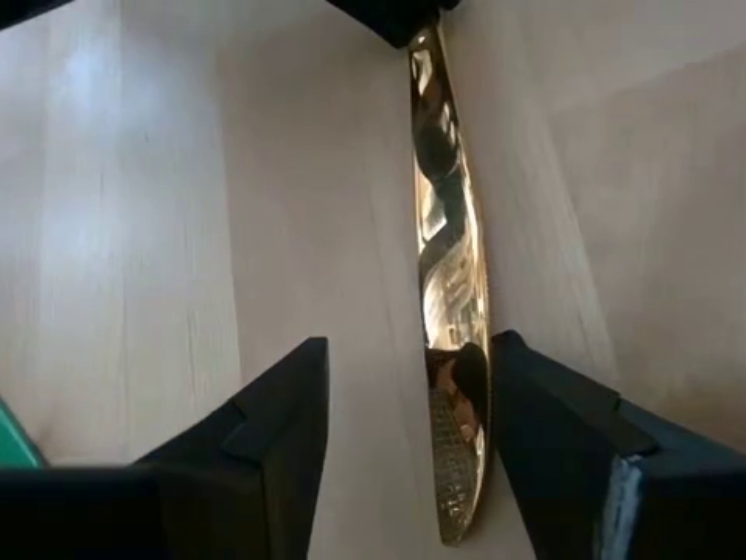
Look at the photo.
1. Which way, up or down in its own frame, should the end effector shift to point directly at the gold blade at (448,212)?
up
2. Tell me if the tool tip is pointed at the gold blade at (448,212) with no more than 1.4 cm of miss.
No.
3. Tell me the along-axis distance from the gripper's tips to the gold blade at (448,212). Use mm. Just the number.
14
